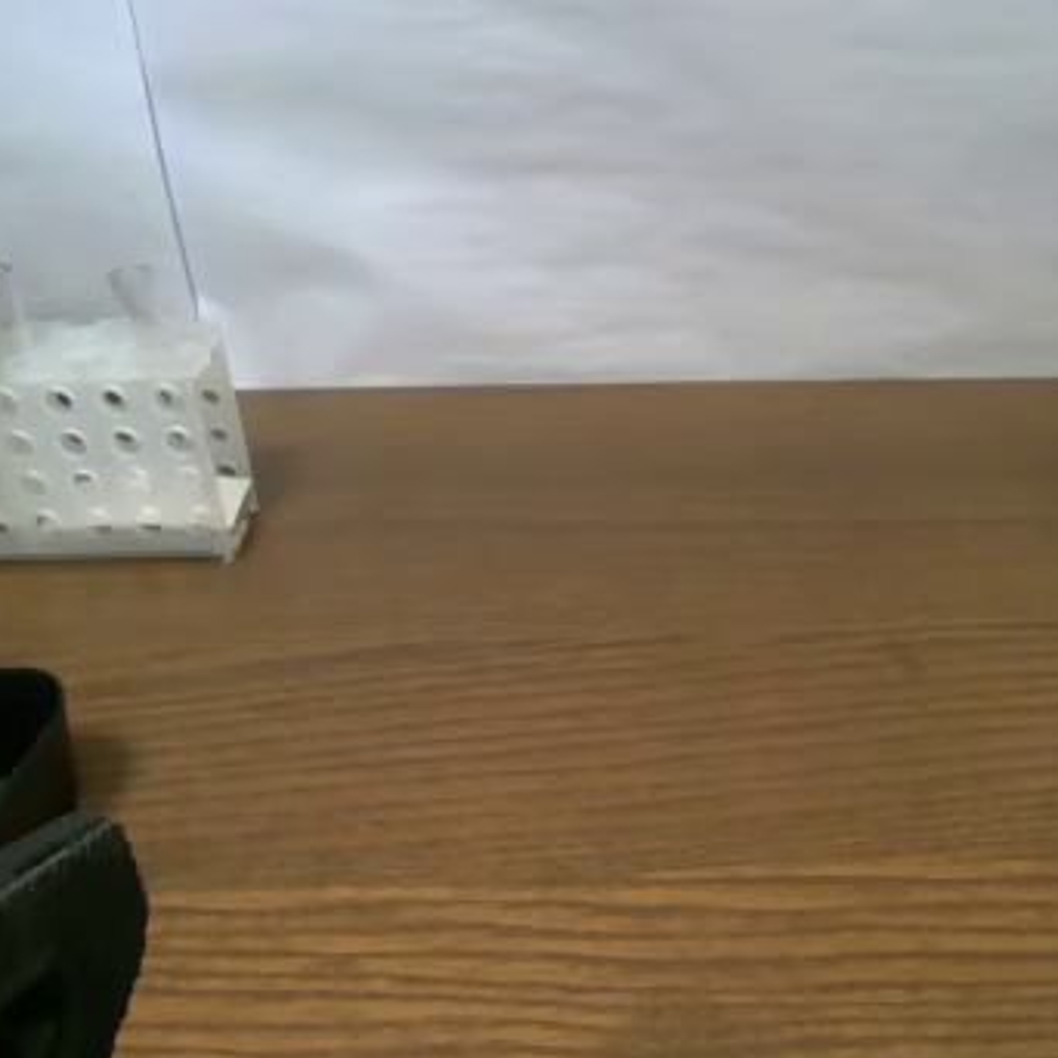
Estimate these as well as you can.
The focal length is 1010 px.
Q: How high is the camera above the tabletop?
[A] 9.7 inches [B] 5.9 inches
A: A
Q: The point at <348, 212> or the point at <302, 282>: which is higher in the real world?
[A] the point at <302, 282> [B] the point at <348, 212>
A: B
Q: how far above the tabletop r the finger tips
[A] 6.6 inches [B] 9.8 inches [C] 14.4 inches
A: A
